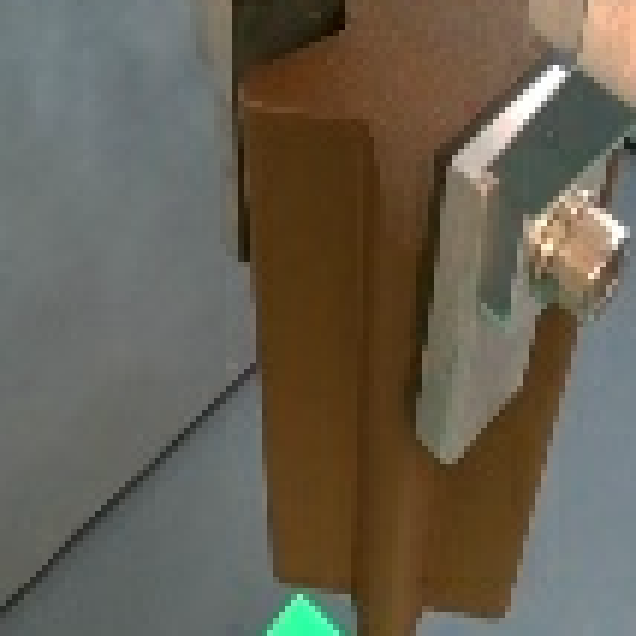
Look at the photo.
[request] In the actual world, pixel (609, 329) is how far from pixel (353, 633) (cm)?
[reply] 22.0cm or so.
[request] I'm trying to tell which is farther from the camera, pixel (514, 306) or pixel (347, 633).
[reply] Pixel (347, 633) lies farther out.
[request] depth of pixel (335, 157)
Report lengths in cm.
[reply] The depth is 13.8cm.
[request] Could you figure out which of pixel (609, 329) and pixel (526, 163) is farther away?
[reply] That would be pixel (609, 329).
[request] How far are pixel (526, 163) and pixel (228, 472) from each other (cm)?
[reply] About 39.7cm apart.
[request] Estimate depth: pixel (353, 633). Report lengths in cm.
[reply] 44.8cm or so.
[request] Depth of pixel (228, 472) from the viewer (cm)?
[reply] It's roughly 49.8cm from the lens.
